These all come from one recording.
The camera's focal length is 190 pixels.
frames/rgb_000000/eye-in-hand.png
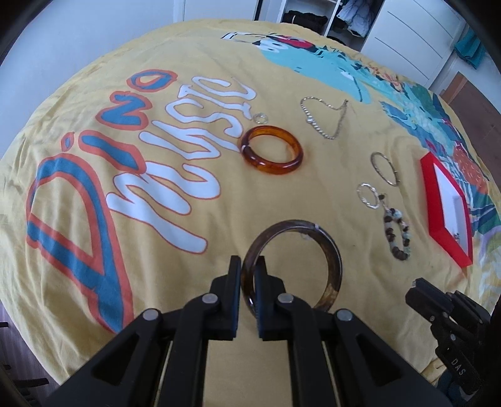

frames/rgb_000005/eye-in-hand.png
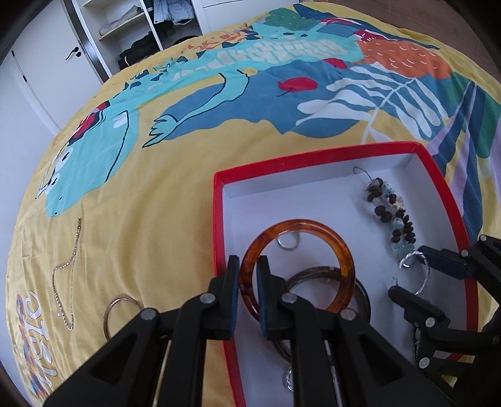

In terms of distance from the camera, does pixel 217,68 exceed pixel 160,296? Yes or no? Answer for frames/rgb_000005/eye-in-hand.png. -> Yes
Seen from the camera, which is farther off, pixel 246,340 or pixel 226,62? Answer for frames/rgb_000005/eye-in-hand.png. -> Pixel 226,62
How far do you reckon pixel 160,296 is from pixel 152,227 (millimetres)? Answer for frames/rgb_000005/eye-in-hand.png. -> Around 67 mm
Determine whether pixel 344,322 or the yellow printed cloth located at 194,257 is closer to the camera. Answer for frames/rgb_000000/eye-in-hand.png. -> Pixel 344,322
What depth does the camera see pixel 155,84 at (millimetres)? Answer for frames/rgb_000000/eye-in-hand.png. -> Around 243 mm
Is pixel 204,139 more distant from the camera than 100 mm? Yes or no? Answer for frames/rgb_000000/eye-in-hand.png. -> Yes
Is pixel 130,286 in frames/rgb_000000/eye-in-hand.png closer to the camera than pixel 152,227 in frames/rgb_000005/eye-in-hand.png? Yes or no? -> Yes
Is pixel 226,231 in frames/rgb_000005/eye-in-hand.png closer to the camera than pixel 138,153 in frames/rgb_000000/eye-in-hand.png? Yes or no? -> Yes
